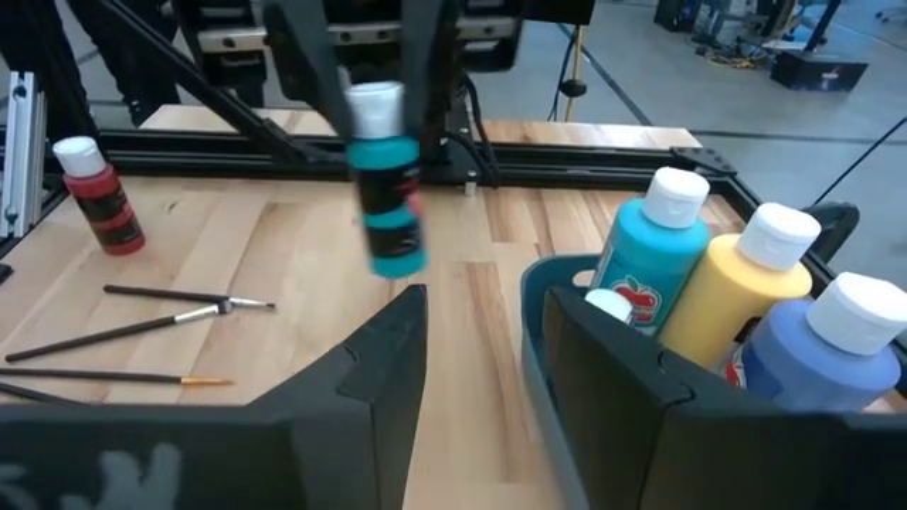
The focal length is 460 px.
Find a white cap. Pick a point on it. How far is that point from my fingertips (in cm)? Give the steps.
Where the fingertips would meet: pixel (494, 335), depth: about 10.9 cm
White cap: pixel (858, 312), depth: about 17.4 cm
Forward = object depth - fingertip depth = 17.4 - 10.9 = 6.5 cm
Right of the fingertips: about 14.6 cm
Down from the fingertips: about 0.3 cm
Distance = sqrt(forward^2 + right^2 + down^2) = sqrt(6.5^2 + 14.6^2 + 0.3^2) = 16.0 cm
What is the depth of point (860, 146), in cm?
276.8
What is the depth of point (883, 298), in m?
0.176
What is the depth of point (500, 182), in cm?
52.8
